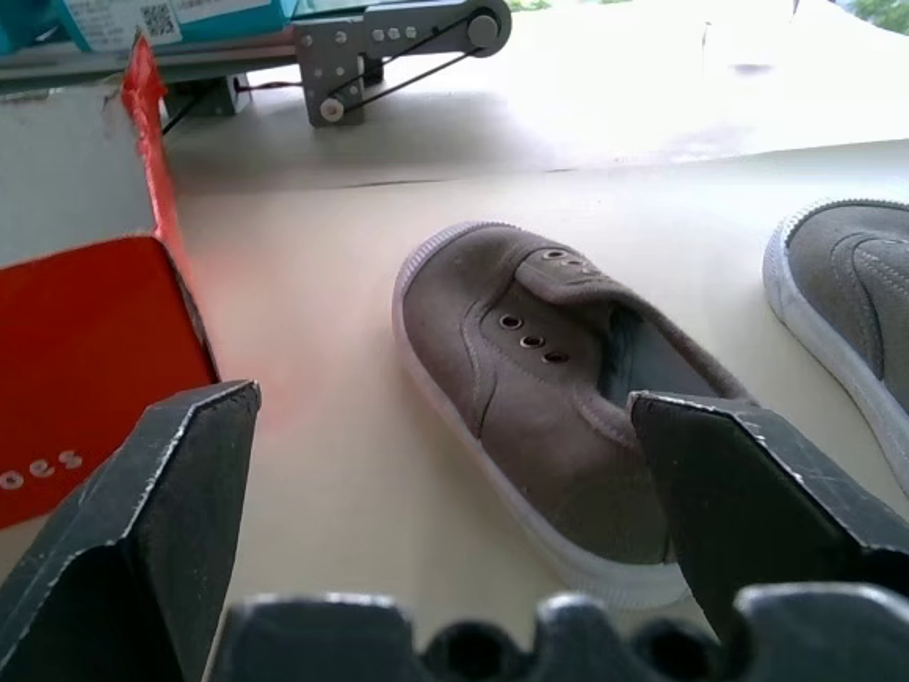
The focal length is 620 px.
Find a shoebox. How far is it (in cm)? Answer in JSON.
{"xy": [99, 24], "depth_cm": 37.6}
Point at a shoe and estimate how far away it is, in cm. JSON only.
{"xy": [530, 348], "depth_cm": 20.3}
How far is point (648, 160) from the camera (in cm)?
37.0
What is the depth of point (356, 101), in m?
0.42
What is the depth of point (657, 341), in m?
0.19
